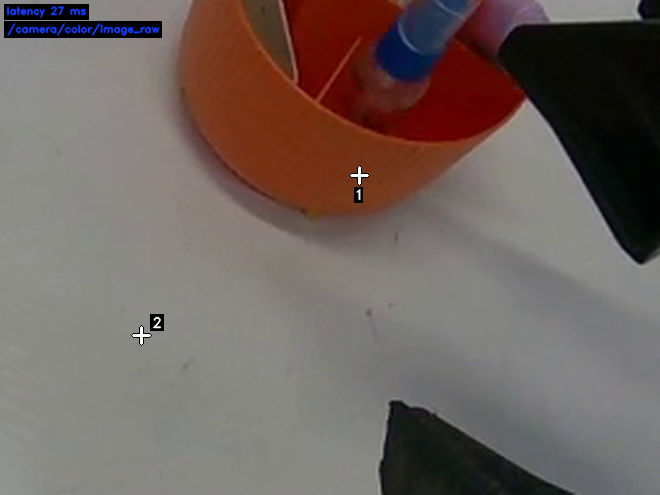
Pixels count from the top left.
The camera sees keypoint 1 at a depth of 17 inches.
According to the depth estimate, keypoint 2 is 16 inches from the camera.
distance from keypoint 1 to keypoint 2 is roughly 5 inches
